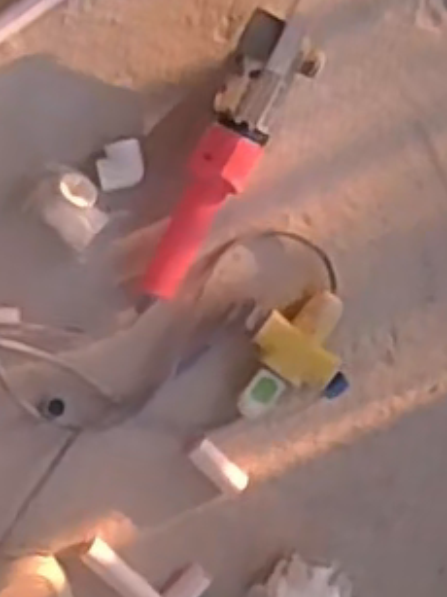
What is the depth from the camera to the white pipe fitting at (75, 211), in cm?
97.0
